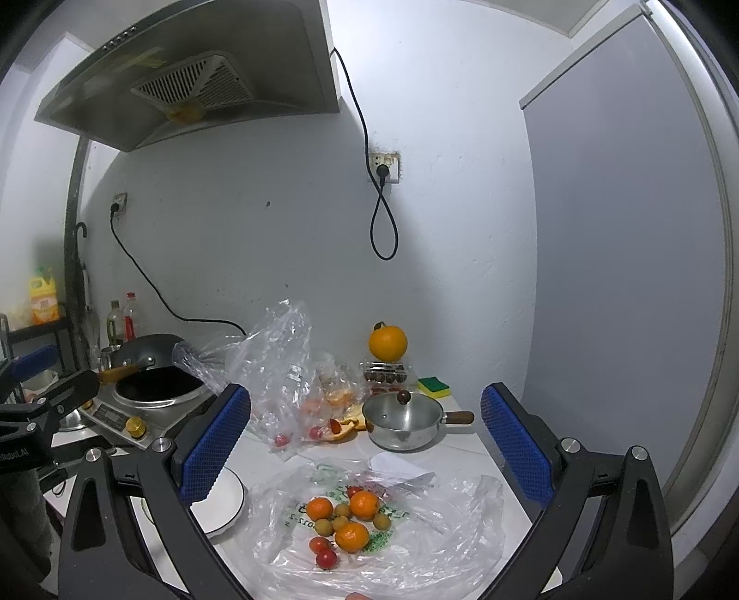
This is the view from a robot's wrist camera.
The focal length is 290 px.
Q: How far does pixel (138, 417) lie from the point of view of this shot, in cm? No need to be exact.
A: Close to 36 centimetres.
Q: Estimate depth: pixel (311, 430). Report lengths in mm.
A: Close to 520 millimetres.
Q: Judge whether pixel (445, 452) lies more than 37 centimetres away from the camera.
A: Yes
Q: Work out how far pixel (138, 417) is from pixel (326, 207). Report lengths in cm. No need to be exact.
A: Approximately 69 centimetres.
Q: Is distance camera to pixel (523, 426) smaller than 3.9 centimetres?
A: No
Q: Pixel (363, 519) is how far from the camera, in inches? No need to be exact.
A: 13 inches from the camera.
